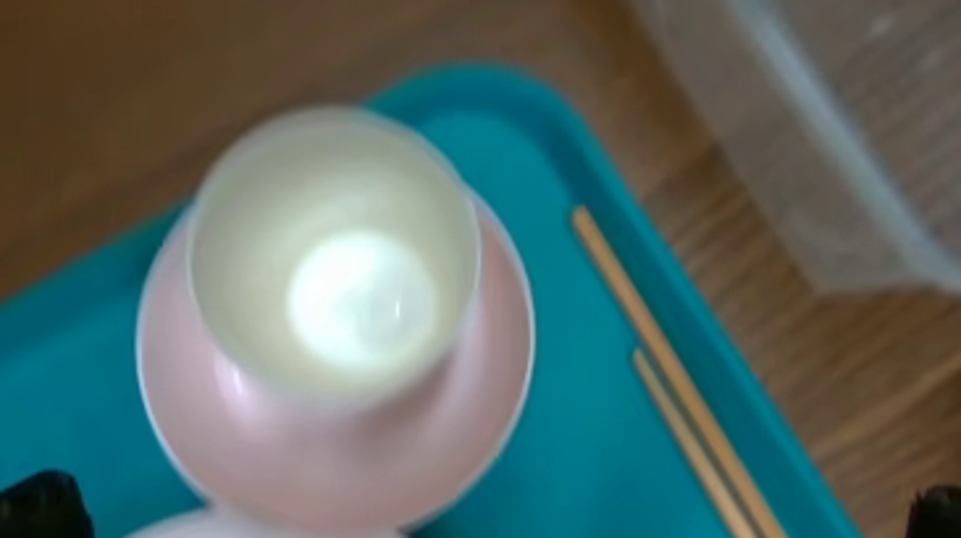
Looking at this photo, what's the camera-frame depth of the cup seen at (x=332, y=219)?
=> About 9.1 in from the camera.
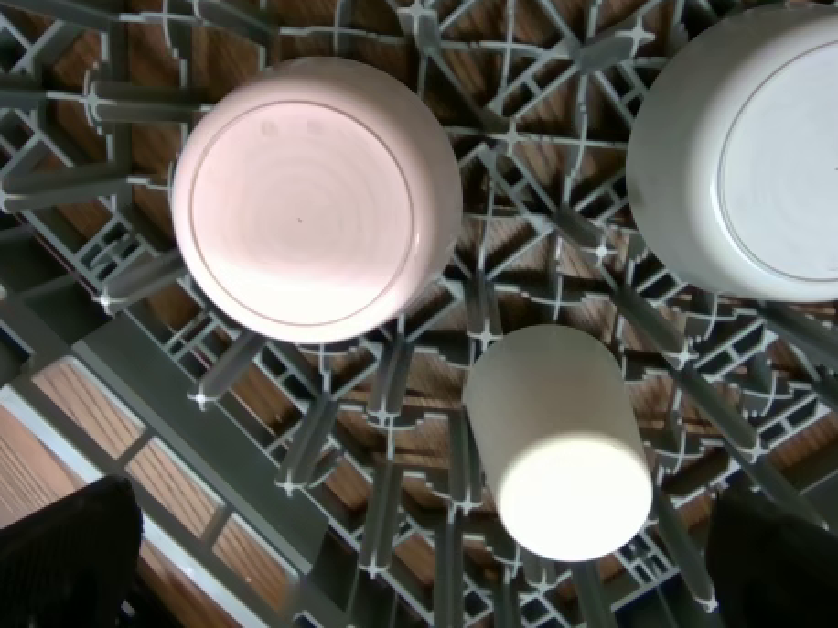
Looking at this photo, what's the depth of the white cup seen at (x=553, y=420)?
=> About 8.5 in from the camera.
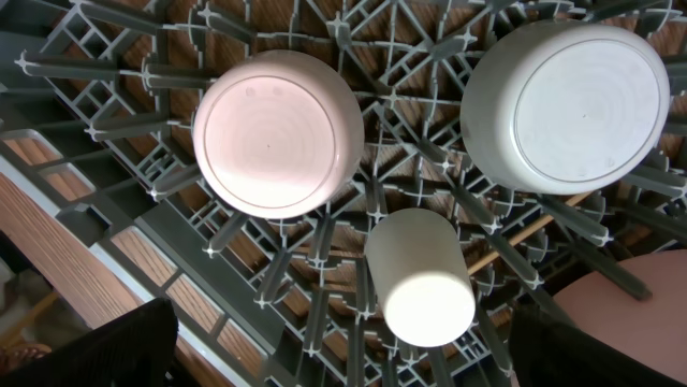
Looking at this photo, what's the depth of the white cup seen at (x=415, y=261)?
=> About 8.5 in from the camera.
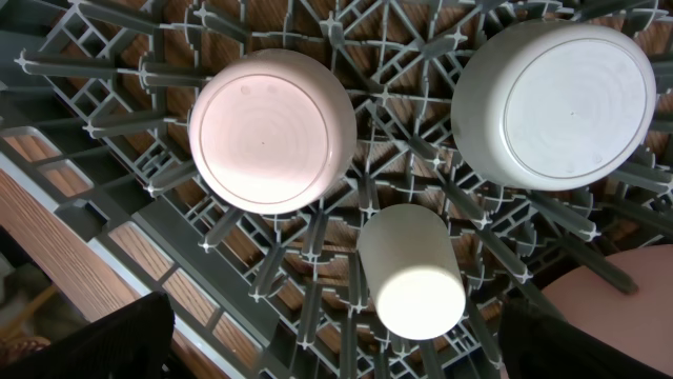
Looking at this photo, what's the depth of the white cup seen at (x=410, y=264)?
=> About 8.3 in from the camera.
